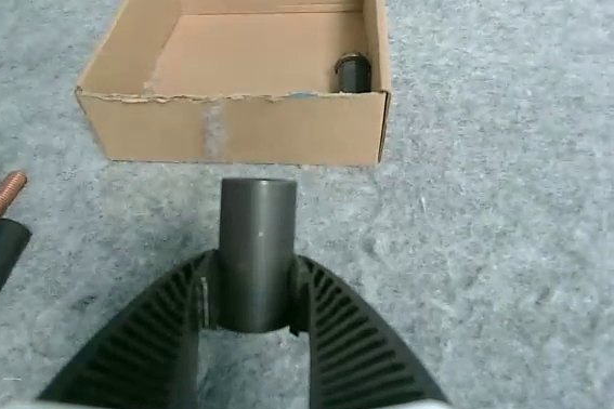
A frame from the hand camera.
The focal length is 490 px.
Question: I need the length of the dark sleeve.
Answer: 3.4 centimetres

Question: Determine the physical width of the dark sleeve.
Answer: 1.7 centimetres

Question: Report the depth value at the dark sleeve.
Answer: 10.6 centimetres

